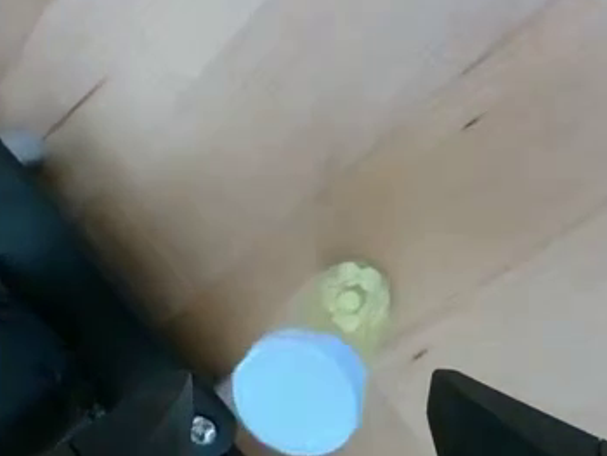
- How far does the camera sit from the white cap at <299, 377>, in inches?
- Depth: 4 inches.
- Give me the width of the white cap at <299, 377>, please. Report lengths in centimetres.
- It's about 3 centimetres across.
